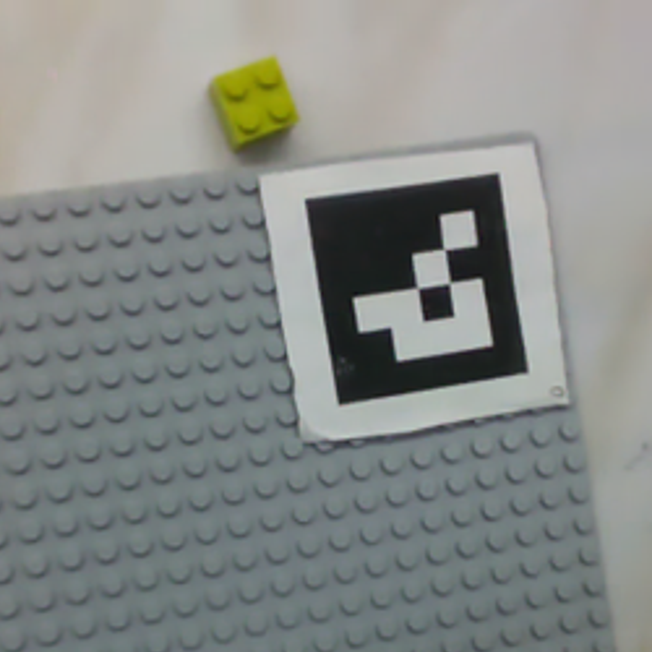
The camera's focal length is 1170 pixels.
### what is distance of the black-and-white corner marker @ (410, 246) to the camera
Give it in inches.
11.3 in

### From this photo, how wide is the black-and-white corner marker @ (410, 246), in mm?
70 mm

